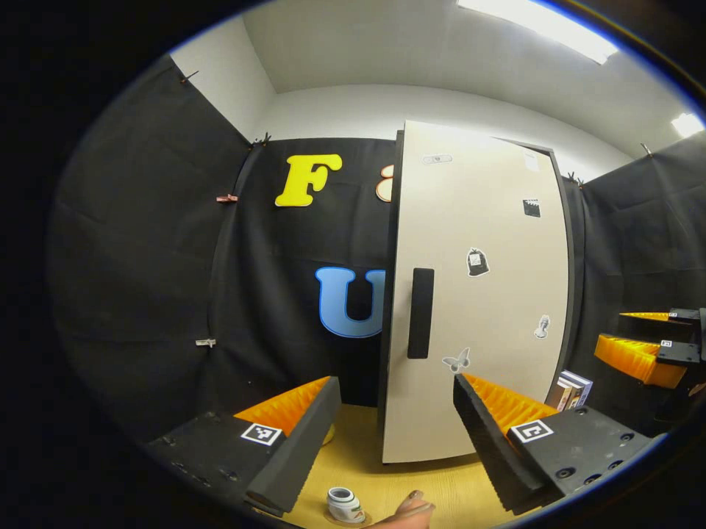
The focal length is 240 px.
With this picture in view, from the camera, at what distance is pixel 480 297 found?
1.244ft

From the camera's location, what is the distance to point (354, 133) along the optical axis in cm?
105.1

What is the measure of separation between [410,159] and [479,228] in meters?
0.22

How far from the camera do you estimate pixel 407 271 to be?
0.42m

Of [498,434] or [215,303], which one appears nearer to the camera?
[498,434]

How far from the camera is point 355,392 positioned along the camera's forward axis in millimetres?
857

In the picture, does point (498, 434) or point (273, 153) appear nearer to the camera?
point (498, 434)

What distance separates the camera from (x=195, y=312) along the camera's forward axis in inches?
33.54

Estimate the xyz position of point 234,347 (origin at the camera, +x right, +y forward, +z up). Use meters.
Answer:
(-0.578, 0.951, -0.433)

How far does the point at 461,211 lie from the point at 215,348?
1.16m

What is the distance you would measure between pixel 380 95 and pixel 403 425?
1.74 m

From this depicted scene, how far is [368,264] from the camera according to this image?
0.91 m

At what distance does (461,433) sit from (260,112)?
202.0 centimetres

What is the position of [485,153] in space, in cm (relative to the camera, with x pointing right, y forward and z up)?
(27.8, 40.2, 28.4)

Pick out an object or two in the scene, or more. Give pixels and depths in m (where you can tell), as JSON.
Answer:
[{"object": "table", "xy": [431, 481]}, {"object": "cabinet door", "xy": [476, 294], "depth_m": 0.382}, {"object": "bottle", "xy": [345, 506]}]

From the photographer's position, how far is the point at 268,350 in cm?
93.6

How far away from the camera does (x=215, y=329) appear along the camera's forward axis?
0.94m
